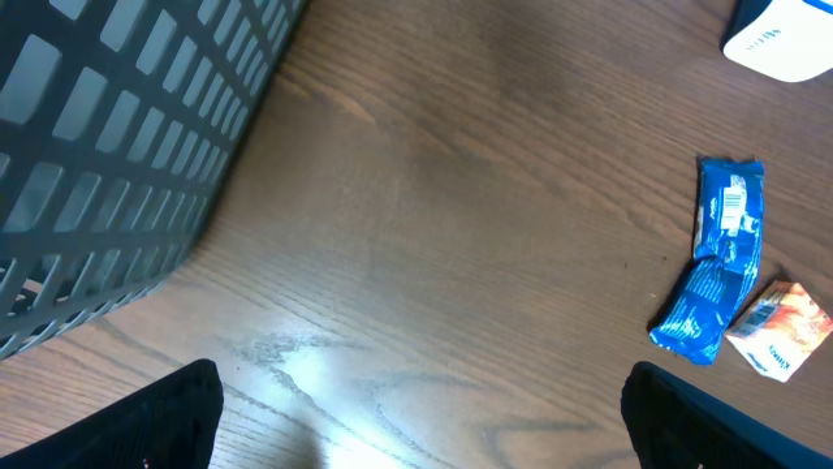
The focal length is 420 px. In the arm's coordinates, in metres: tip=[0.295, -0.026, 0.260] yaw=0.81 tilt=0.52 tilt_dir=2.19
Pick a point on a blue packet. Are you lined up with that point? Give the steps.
Blue packet: pixel (721, 278)
Where the gripper would land: (383, 289)
Error right in the image ≈ 0.297 m
Error up in the image ≈ 0.012 m
Image right, in the arm's axes = (cos(yaw), sin(yaw)) = (cos(0.81), sin(0.81)) = (0.689, 0.724)
Image up, in the arm's axes = (-sin(yaw), cos(yaw)) = (-0.724, 0.689)
Move = error right × image right + error up × image up = 0.297 × (0.689, 0.724) + 0.012 × (-0.724, 0.689) = (0.196, 0.223) m
New position = tip + move = (0.295, -0.026) + (0.196, 0.223) = (0.491, 0.197) m
Distance to move = √(0.196² + 0.223²) = 0.297 m
Lined up (within 0.02 m)? 0.297 ≥ 0.02, so no
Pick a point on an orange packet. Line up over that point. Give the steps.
Orange packet: pixel (782, 327)
Where the gripper would land: (383, 289)
Error right in the image ≈ 0.345 m
Error up in the image ≈ -0.030 m
Image right, in the arm's axes = (cos(yaw), sin(yaw)) = (cos(0.81), sin(0.81)) = (0.689, 0.724)
Image up, in the arm's axes = (-sin(yaw), cos(yaw)) = (-0.724, 0.689)
Move = error right × image right + error up × image up = 0.345 × (0.689, 0.724) + (-0.030) × (-0.724, 0.689) = (0.259, 0.229) m
New position = tip + move = (0.295, -0.026) + (0.259, 0.229) = (0.554, 0.203) m
Distance to move = √(0.259² + 0.229²) = 0.346 m
Lined up to begin with (within 0.02 m)? 0.346 ≥ 0.02, so no
